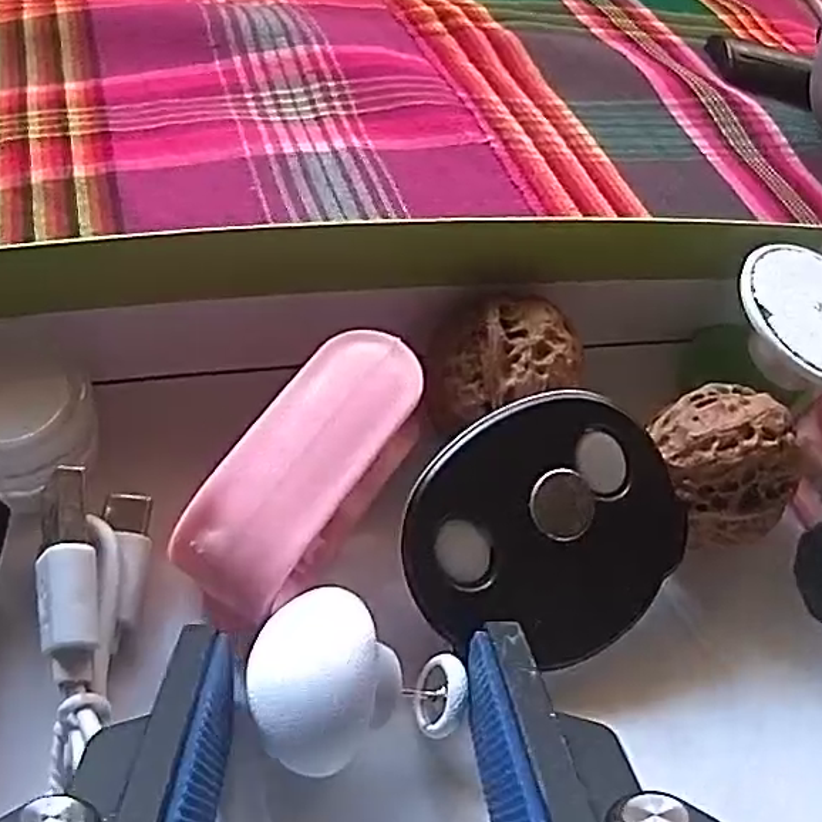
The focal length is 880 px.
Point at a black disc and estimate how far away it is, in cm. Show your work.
Location: (542, 543)
Edge pixels: (480, 419), (601, 649)
Apparent span = sqrt((601 - 480)^2 + (649 - 419)^2) = 260 px
True span: about 4.0 cm
Distance = focal length * true span / apparent span = 880 * 4.0 / 260 = 13.5 cm
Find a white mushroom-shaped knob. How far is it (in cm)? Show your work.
Location: (317, 696)
Edge pixels: (276, 609), (359, 751)
Apparent span = sqrt((359 - 276)^2 + (751 - 609)^2) = 164 px
True span: about 2.2 cm
Distance = focal length * true span / apparent span = 880 * 2.2 / 164 = 11.8 cm
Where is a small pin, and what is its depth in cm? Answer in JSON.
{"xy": [438, 693], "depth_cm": 12.5}
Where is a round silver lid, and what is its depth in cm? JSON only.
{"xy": [812, 316], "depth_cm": 14.6}
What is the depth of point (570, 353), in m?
0.145
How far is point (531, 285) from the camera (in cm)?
15.5
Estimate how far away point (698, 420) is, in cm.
13.7
